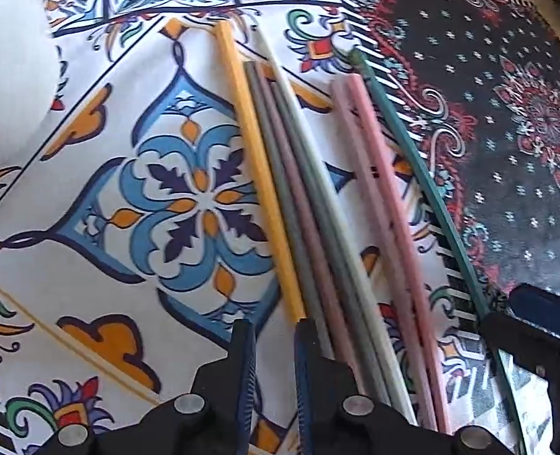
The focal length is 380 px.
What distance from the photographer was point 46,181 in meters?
0.128

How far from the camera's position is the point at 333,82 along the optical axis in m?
0.166

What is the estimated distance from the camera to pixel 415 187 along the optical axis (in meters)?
0.169

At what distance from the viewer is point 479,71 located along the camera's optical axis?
20.8 cm

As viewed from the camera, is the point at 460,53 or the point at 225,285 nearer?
the point at 225,285

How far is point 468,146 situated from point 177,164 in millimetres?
149

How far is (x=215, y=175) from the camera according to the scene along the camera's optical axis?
14.6 cm

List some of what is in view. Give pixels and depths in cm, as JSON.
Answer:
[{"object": "yellow chopstick", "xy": [257, 171], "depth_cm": 14.8}]

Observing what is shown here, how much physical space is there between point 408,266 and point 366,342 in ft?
0.122

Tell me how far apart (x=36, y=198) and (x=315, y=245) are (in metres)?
0.111

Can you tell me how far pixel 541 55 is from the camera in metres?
0.244

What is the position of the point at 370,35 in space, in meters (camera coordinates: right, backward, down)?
(0.051, -0.190, -0.108)

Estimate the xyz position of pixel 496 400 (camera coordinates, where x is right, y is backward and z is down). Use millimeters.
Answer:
(106, -151, 84)

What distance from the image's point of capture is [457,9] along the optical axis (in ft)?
0.735

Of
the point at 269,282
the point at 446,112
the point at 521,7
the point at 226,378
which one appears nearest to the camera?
the point at 226,378

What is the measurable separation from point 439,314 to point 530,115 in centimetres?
16.2

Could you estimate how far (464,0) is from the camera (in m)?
0.232

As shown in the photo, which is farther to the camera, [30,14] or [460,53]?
[460,53]
